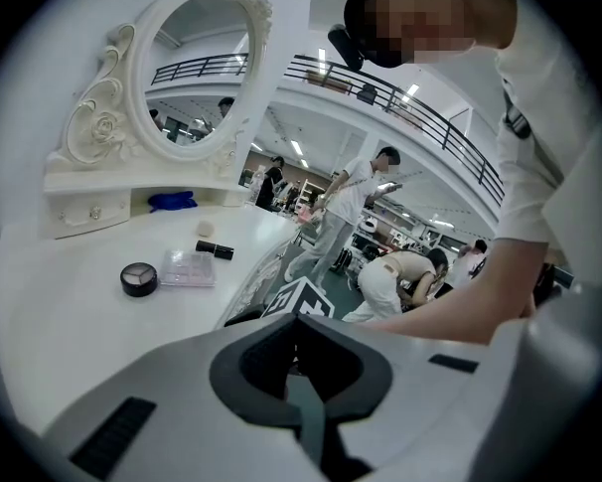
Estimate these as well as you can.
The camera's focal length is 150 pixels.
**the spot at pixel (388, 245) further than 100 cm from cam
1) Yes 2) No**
1

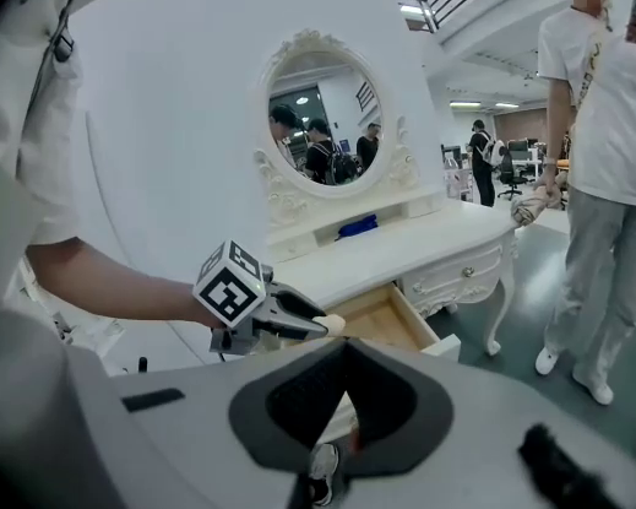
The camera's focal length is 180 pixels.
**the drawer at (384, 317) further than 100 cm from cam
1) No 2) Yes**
1

